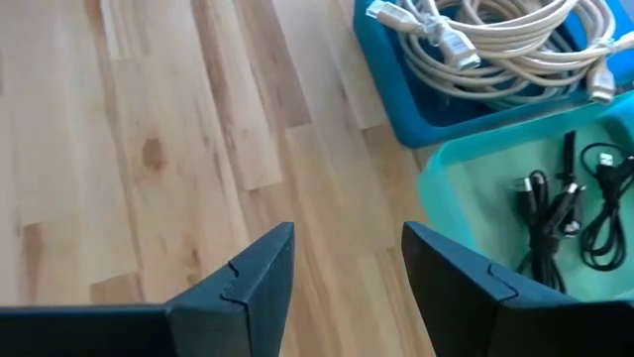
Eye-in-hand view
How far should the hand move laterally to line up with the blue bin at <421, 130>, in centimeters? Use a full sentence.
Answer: To be in line with the blue bin at <421, 130>, the fingertips should slide 7.2 centimeters right.
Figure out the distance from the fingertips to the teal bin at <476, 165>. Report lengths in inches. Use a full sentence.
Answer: The distance from the fingertips to the teal bin at <476, 165> is 10.6 inches.
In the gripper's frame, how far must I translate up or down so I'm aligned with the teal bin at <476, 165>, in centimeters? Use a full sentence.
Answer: The up/down offset of the teal bin at <476, 165> from the tool axis, in the gripper frame, is 4.8 centimeters down.
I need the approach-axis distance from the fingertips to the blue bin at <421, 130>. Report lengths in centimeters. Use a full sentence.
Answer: Counting only the direction the gripper points, the blue bin at <421, 130> is ahead of the jaw tips by 17.3 centimeters.
